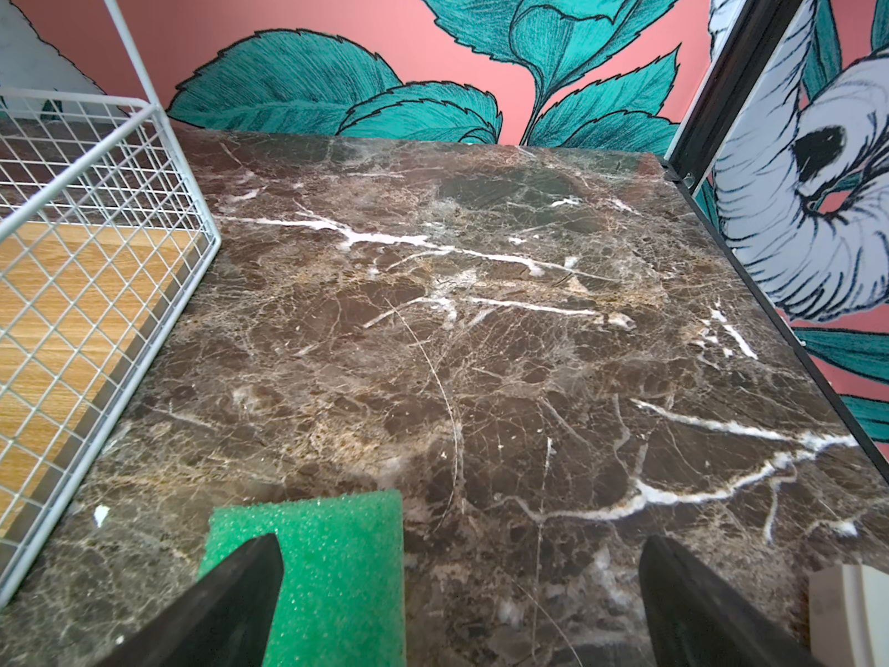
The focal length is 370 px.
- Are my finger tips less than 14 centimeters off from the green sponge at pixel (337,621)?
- Yep.
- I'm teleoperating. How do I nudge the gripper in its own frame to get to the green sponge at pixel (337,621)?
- 4.0 centimeters left / 4.4 centimeters down / 0.9 centimeters forward.
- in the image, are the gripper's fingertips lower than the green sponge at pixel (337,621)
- Nope.
